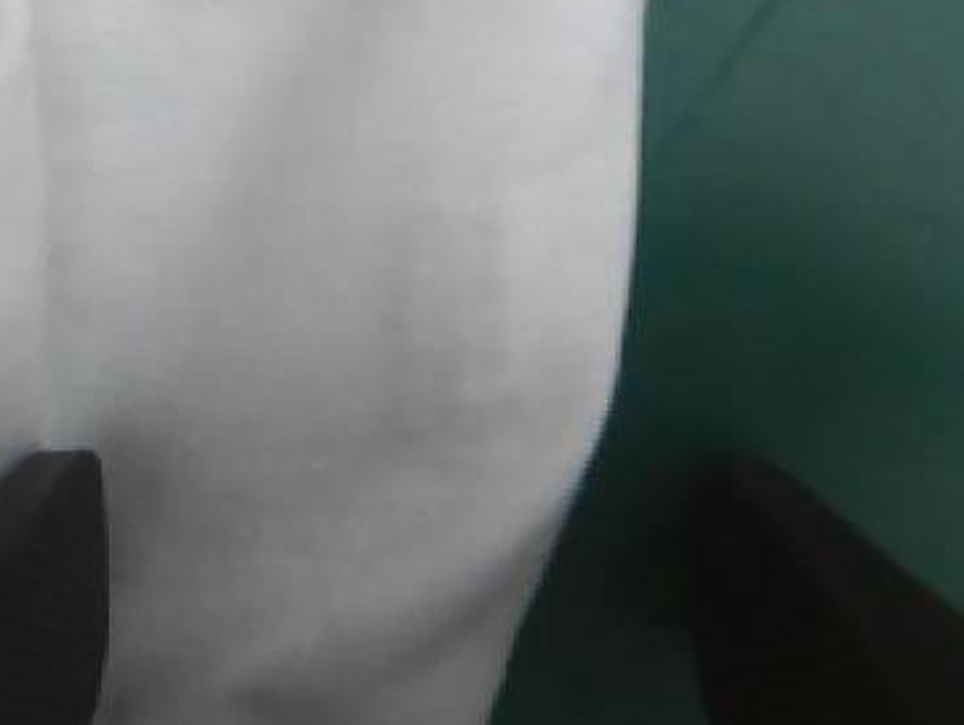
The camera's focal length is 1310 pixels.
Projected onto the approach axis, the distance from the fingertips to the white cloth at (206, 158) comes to 1.0 centimeters.
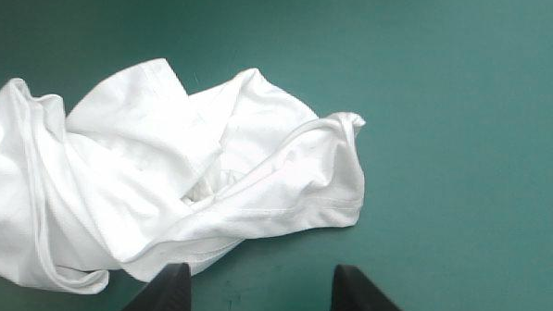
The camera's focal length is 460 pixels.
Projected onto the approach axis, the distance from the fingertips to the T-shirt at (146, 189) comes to 15.5 centimeters.
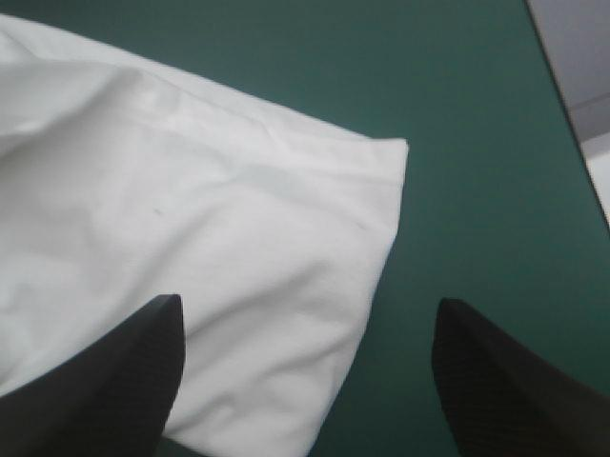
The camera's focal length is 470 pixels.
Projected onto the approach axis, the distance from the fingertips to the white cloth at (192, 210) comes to 12.2 centimeters.
